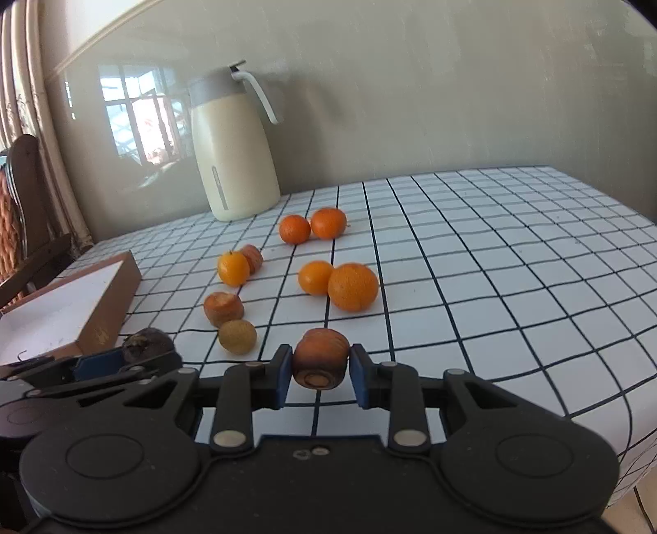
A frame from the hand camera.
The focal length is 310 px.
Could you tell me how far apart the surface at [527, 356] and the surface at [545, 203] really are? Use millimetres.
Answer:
310 mm
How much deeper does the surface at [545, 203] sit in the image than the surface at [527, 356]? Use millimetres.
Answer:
186 mm
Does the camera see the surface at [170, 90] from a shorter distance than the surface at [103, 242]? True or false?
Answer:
true
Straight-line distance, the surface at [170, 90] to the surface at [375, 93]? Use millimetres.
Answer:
442 mm
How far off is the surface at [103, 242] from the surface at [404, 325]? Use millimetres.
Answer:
806 mm
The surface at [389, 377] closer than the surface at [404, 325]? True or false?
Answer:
true
